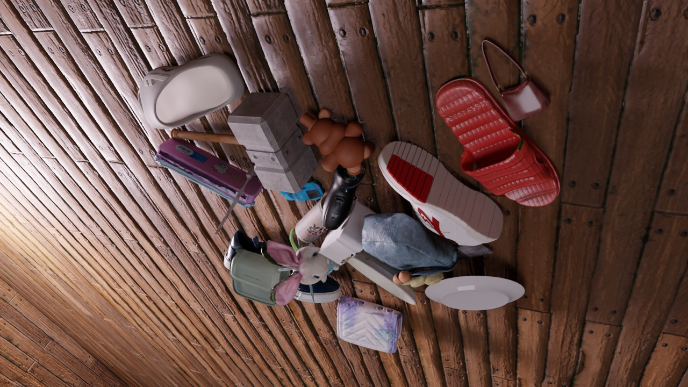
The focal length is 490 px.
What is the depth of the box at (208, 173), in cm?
98.8
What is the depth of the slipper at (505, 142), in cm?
71.2
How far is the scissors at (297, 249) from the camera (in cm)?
107.9
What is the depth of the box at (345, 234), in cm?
95.4
